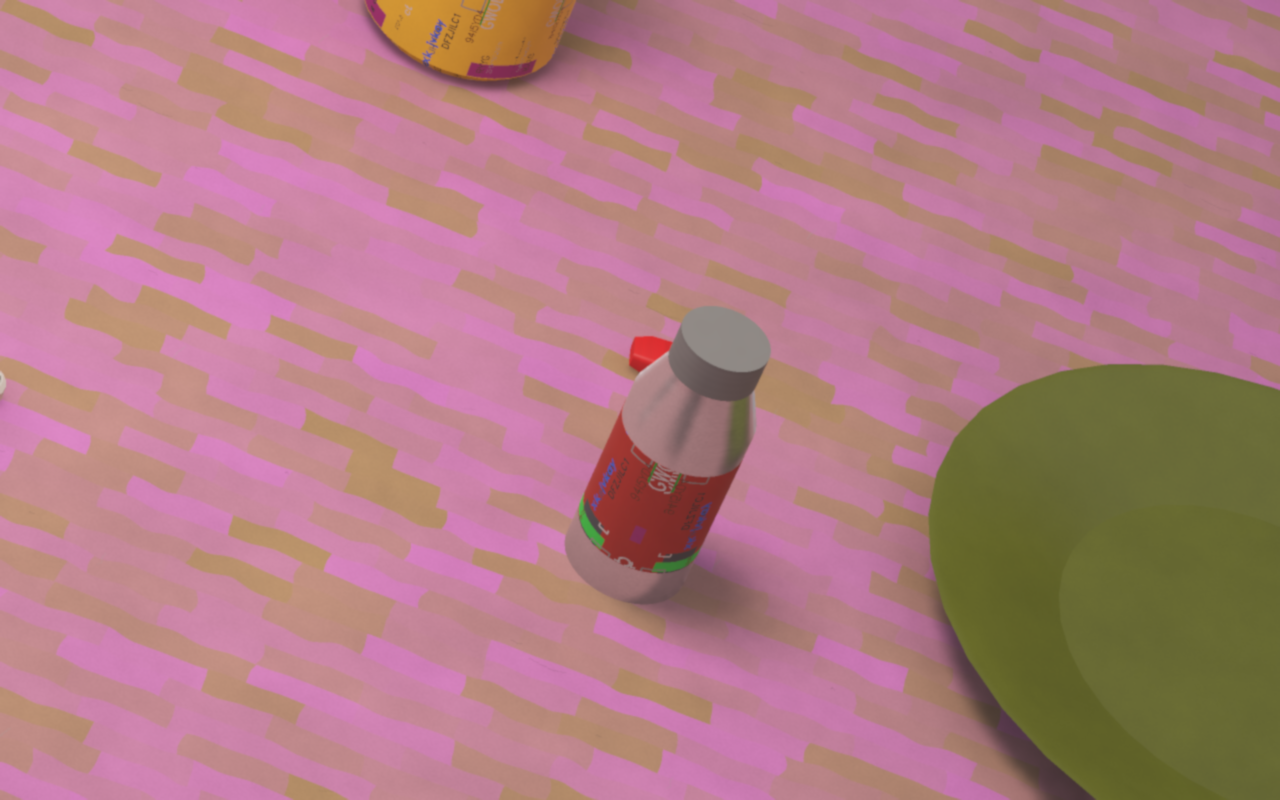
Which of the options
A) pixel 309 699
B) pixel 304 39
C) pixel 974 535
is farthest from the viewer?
pixel 304 39

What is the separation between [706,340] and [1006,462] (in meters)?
0.183

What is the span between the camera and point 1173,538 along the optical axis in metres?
1.575

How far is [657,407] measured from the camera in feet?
4.661

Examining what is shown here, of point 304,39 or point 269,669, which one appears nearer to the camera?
point 269,669

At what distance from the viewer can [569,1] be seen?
1631mm

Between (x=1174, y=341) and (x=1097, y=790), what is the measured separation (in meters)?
0.272

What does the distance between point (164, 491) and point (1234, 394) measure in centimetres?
41.4

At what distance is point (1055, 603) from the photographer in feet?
5.012

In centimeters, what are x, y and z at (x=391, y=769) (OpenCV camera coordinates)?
(-7.6, 11.3, 137.6)

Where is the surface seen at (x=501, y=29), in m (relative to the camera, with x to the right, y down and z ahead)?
(-0.050, -0.134, 1.619)

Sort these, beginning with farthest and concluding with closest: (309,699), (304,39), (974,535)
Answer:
(304,39), (974,535), (309,699)

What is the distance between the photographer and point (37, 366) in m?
1.455

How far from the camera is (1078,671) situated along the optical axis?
150.7 centimetres

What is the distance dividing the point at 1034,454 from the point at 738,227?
145 millimetres

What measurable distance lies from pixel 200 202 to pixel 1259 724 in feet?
1.321

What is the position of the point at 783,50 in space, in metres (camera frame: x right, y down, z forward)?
(0.055, -0.134, 1.718)

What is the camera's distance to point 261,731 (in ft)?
4.494

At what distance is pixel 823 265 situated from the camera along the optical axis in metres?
1.629

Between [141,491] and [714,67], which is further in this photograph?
[714,67]

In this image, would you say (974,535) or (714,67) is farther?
(714,67)

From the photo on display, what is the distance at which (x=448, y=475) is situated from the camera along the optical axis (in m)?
1.481
